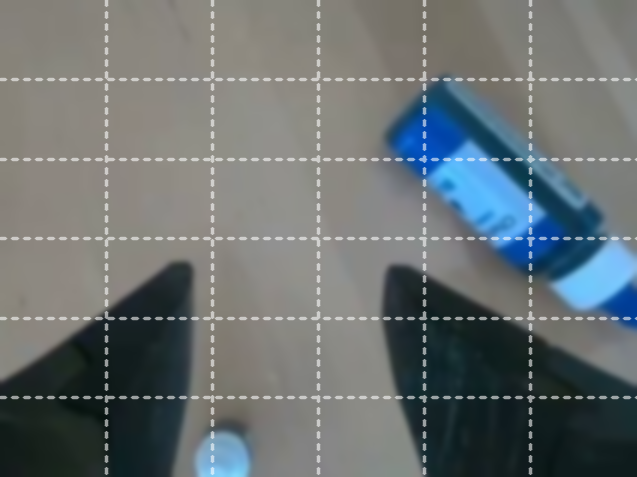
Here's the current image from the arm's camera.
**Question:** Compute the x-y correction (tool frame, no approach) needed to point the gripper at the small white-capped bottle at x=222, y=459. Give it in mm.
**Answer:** left 13 and down 95

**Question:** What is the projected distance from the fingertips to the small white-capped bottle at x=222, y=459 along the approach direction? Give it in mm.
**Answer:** 63

